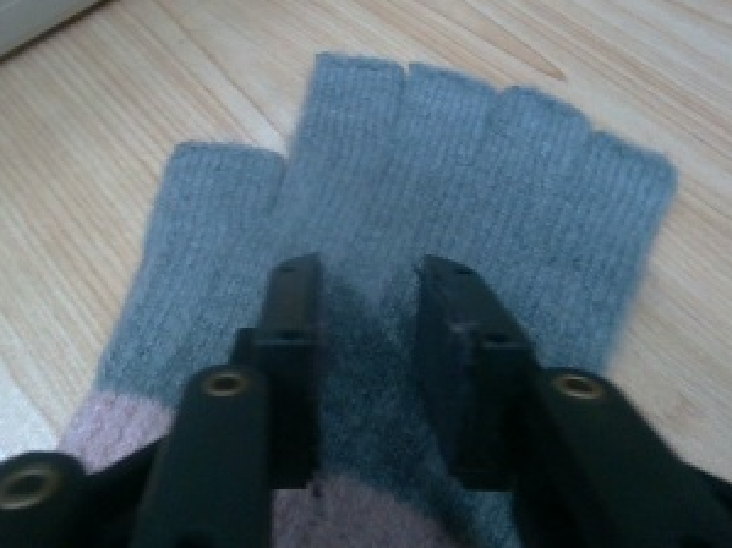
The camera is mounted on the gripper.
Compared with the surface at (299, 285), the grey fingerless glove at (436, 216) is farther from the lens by 2.3 cm.
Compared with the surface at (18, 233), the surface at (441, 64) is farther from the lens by 3.4 cm.
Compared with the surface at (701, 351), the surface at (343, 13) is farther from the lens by 3.8 cm.
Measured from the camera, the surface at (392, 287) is 10.1 cm away.
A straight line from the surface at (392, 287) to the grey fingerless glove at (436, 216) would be 1.9 cm long.
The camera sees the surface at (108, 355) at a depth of 10.8 cm.
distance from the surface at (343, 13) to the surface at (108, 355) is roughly 11.9 cm
